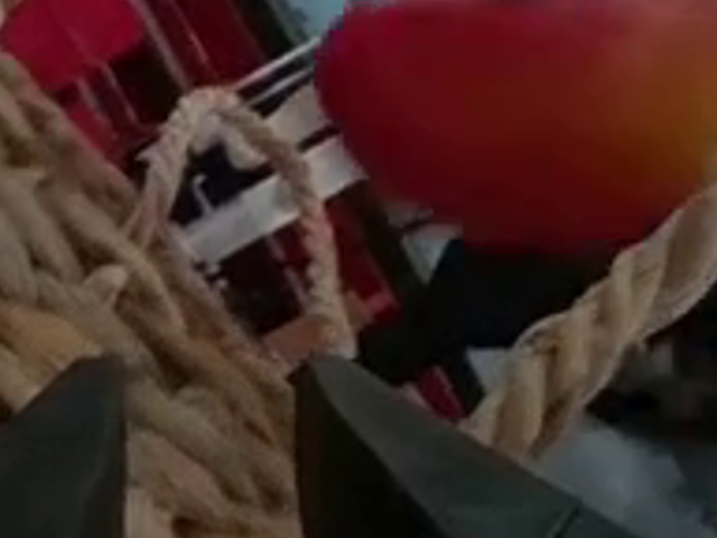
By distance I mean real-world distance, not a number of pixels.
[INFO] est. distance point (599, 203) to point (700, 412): 4.7 inches
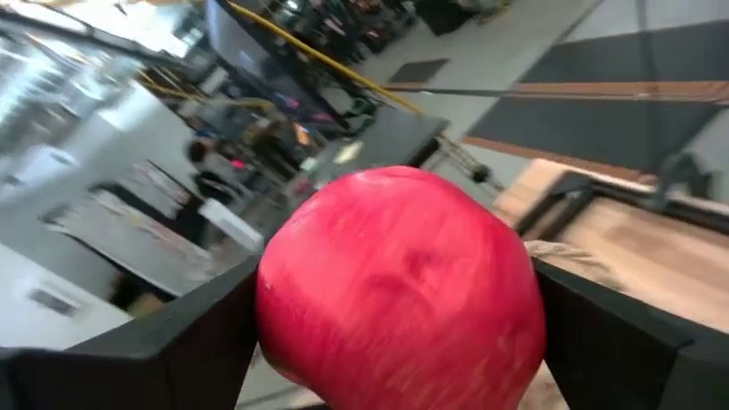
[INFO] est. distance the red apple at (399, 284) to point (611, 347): 1.7 inches
